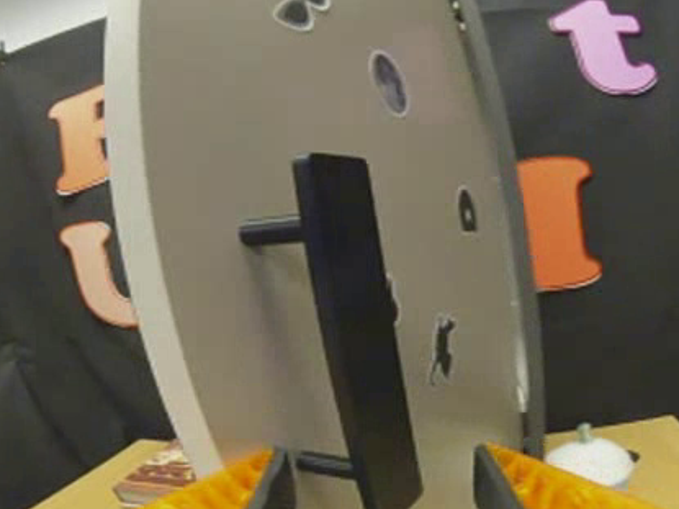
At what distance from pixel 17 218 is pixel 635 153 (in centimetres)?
147.4

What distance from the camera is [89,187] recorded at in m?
1.27

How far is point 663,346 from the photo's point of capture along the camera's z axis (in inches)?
39.88

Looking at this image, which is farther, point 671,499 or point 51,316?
point 51,316

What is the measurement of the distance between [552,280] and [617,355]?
0.25m

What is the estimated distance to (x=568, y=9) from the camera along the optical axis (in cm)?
102.6

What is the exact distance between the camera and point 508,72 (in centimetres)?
105.6

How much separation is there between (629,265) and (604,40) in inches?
22.41

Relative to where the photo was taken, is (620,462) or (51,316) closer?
(620,462)

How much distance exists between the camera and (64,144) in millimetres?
1246

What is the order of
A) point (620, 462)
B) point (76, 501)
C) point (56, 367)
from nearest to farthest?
point (620, 462)
point (76, 501)
point (56, 367)

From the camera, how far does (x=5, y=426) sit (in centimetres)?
118.3

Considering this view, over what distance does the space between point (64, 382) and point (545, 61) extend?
1442 millimetres

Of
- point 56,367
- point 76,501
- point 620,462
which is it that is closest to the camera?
point 620,462

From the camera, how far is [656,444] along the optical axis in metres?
0.85

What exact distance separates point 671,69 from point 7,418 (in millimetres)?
1913

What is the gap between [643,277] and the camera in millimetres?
1018

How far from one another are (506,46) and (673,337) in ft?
2.65

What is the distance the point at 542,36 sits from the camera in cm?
103.9

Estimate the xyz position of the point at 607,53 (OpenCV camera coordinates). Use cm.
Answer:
(58.1, -51.5, 100.6)

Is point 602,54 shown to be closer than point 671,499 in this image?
No

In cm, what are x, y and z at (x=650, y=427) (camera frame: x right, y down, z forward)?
(64.9, 39.7, 93.2)

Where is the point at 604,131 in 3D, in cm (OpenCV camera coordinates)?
(55.7, -30.6, 102.1)
